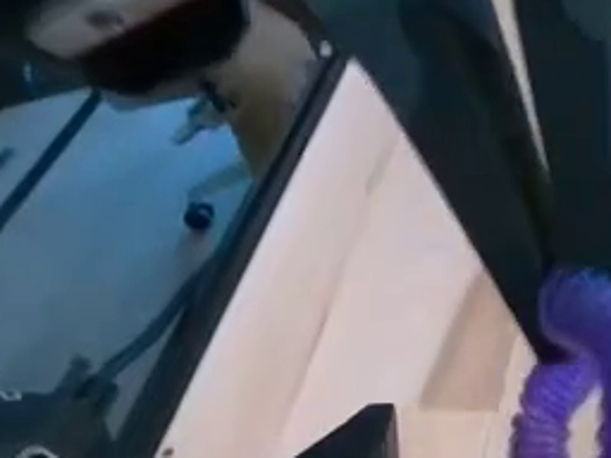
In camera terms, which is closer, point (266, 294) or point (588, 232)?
point (588, 232)

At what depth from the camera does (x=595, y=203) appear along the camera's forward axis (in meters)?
0.095

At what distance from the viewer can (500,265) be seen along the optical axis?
101 mm

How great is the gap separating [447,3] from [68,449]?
0.753 ft

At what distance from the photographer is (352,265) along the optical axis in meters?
0.349

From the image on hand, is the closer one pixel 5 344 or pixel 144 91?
pixel 144 91

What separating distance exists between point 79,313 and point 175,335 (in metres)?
1.519

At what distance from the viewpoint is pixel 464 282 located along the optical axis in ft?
1.040

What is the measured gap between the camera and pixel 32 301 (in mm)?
1899

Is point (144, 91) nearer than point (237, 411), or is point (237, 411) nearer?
point (144, 91)

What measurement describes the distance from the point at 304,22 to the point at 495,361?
0.645 ft

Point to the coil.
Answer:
[605, 442]

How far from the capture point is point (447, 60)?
103 mm

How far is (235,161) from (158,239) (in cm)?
28.0

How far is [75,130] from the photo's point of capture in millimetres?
2436

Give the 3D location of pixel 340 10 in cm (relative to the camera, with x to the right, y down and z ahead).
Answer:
(0.5, -2.9, 10.9)

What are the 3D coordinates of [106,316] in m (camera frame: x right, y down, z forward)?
(-0.411, 0.190, 1.766)

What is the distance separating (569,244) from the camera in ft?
0.317
